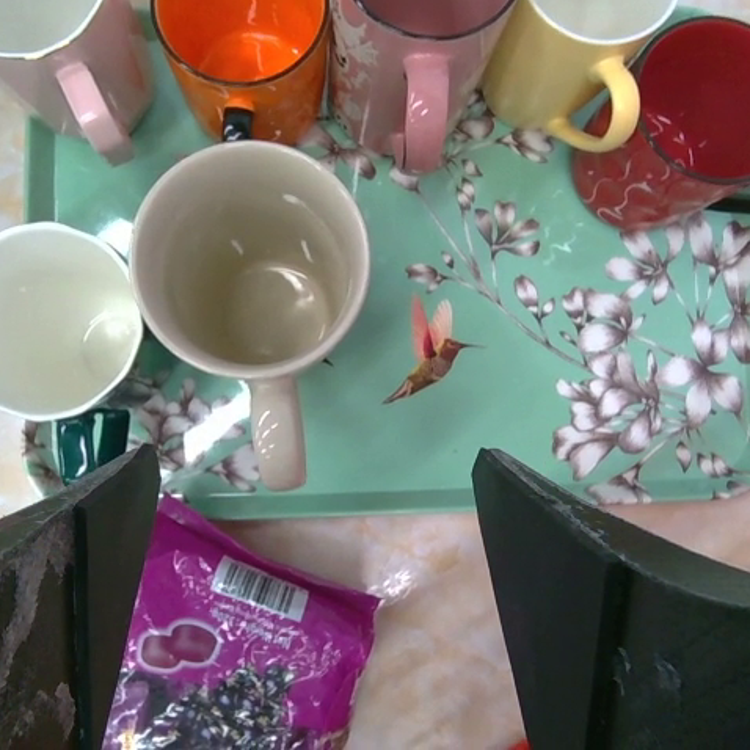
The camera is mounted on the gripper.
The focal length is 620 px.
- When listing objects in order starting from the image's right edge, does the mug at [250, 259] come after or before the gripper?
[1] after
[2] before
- [1]
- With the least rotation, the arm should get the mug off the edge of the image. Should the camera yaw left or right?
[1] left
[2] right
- [2]
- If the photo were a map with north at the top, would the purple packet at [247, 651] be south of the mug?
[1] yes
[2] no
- [1]
